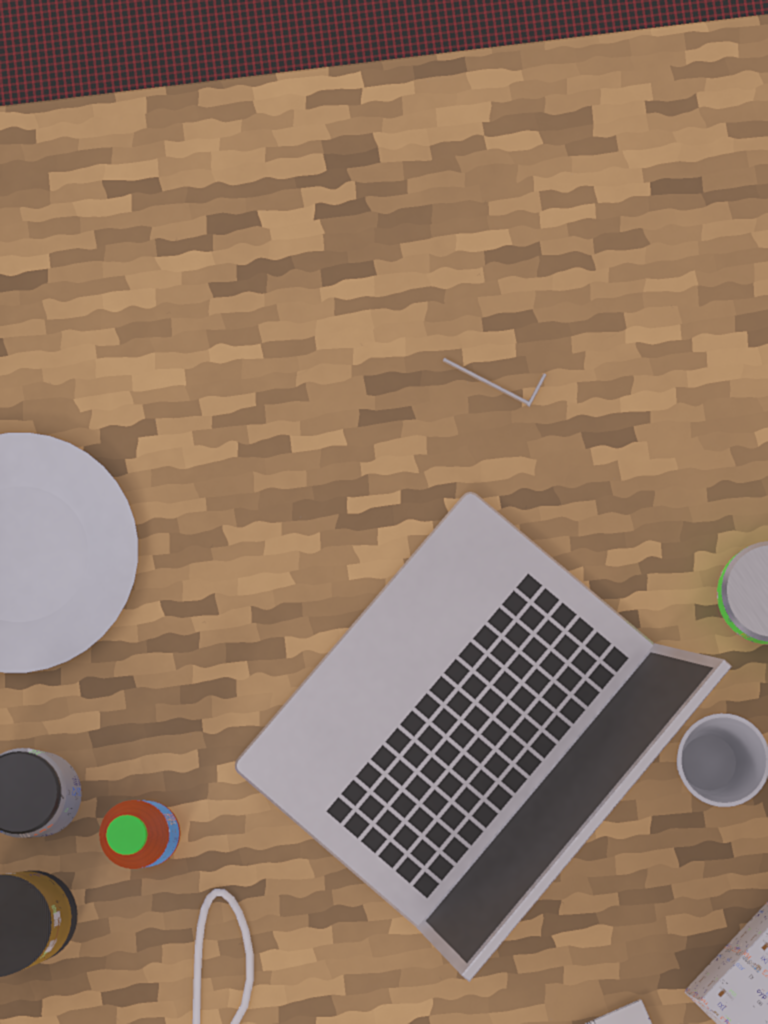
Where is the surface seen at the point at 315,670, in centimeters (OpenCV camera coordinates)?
(-5.8, 13.4, 192.6)

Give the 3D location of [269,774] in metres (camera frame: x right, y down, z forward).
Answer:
(-0.096, 0.220, 1.914)

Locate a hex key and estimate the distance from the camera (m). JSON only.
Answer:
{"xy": [498, 387], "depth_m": 1.966}

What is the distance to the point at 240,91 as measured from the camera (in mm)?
2005

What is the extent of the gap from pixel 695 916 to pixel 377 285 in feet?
1.974

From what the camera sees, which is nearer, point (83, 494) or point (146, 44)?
point (83, 494)

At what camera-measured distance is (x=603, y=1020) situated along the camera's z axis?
1.887m

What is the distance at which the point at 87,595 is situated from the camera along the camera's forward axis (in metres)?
1.938

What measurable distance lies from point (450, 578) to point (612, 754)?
8.99 inches

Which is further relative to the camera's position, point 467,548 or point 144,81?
point 144,81

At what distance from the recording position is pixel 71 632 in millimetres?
1929

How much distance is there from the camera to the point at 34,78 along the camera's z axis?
2801mm

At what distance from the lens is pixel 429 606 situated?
6.340 feet

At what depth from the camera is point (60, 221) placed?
6.527 ft

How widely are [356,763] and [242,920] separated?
0.161 m

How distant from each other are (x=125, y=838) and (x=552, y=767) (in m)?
0.376

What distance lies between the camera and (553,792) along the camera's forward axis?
1855 millimetres

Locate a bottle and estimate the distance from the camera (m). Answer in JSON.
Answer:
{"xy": [139, 834], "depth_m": 1.754}

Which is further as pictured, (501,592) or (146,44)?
(146,44)
